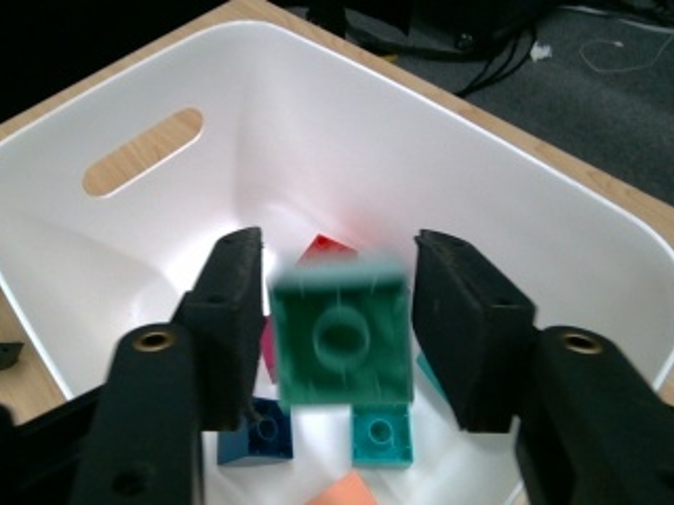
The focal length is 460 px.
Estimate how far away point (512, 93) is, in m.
1.406
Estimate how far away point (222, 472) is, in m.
0.258
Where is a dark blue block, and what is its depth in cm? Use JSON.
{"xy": [255, 447], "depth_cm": 24.7}
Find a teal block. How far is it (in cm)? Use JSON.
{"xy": [382, 426], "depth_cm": 25.2}
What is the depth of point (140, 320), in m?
0.309
